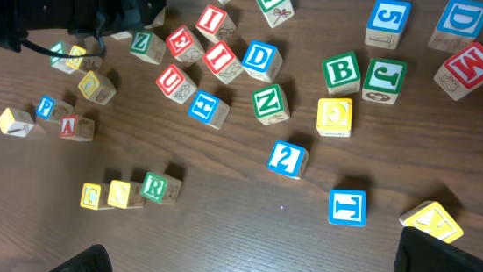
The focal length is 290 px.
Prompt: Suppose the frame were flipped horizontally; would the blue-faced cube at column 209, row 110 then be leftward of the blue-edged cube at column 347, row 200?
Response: no

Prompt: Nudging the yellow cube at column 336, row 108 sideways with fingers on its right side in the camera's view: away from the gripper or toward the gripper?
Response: toward the gripper

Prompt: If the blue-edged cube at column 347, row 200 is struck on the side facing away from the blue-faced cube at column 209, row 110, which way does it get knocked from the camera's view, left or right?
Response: left

